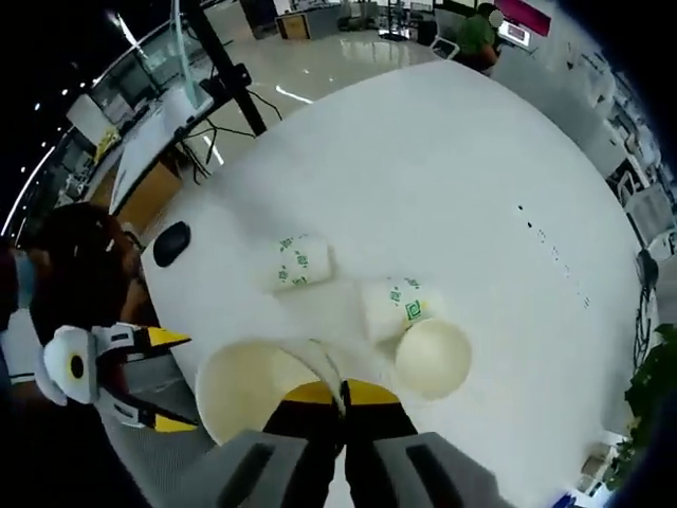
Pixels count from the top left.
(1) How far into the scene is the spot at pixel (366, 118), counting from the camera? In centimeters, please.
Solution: 37.5cm
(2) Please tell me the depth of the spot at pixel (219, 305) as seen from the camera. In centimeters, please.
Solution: 29.4cm
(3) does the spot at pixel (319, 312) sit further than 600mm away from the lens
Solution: No
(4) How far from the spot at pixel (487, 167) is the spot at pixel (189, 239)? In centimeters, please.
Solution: 56.2cm
